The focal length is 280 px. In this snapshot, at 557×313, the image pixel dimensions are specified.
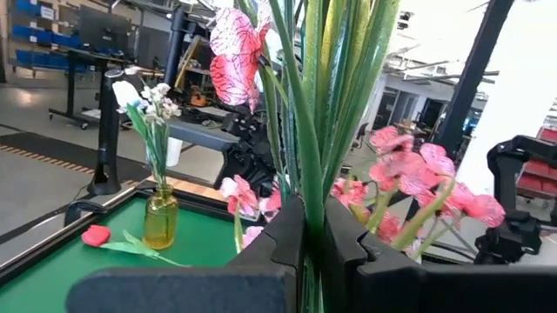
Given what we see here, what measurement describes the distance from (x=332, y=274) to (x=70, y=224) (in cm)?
67.5

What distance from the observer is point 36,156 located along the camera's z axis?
266.2cm

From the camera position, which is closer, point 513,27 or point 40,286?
point 40,286

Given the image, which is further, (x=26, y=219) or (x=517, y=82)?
(x=517, y=82)

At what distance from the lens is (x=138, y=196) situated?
0.75 meters

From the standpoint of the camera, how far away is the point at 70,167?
2.60m

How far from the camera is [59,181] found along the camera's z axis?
233.7cm

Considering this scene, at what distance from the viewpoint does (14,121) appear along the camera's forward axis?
328.7 cm

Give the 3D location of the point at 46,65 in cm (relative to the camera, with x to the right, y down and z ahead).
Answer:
(-360.3, -143.8, 428.2)

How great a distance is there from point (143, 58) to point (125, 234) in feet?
13.82

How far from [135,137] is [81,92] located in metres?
1.13

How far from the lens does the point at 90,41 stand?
3563 mm

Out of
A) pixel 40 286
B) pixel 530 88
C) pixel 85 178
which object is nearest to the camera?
pixel 40 286

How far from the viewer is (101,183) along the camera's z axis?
7.743 ft

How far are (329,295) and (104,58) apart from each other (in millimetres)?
4407

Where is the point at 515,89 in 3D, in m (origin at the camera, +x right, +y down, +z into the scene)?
(2.885, -0.852, 3.428)

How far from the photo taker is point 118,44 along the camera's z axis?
12.202ft

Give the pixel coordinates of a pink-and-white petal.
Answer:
(232, 45)
